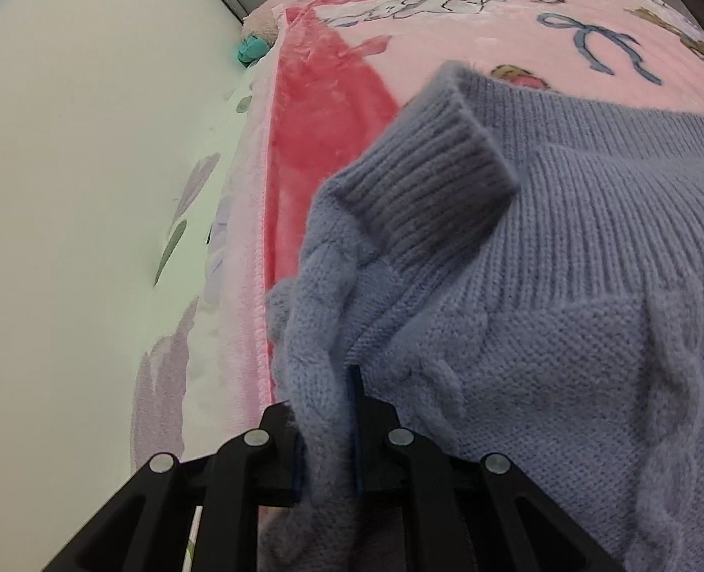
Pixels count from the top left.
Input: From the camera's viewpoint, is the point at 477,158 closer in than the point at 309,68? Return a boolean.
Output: True
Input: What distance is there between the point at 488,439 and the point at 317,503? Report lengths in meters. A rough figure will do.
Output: 0.05 m
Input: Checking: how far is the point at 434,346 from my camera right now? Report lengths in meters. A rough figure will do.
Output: 0.09 m
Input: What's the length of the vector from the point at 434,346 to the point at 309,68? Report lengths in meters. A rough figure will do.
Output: 0.41 m
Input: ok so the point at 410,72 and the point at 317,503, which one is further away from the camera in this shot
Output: The point at 410,72
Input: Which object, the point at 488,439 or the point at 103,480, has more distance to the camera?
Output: The point at 103,480
